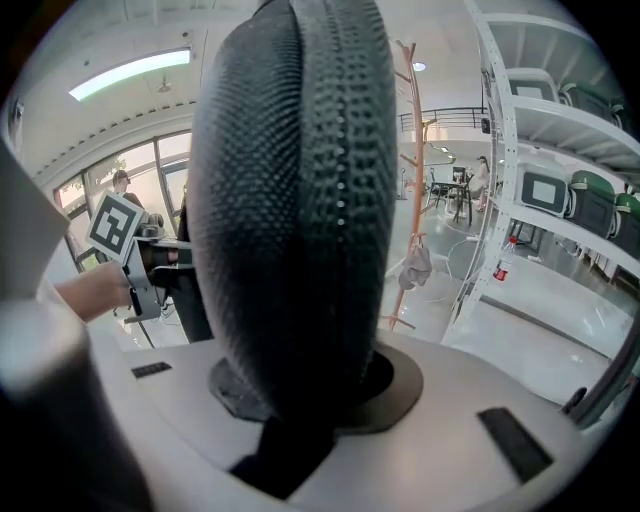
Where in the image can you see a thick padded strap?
[290, 230]

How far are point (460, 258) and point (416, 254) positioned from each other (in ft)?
4.144

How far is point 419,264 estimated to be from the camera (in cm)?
61.5

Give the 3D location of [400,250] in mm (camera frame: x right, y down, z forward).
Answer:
(1029, -6, 1809)

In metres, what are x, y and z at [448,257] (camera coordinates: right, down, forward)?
(1.398, 0.072, 1.357)

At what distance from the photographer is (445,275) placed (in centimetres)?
111.5

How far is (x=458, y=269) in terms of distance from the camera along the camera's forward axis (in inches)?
45.37

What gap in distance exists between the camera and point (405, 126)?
4249 millimetres

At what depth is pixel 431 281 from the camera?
1.219 m

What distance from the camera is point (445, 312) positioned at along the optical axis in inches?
41.58

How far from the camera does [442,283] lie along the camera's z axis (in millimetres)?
1140

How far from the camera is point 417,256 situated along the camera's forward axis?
622 millimetres
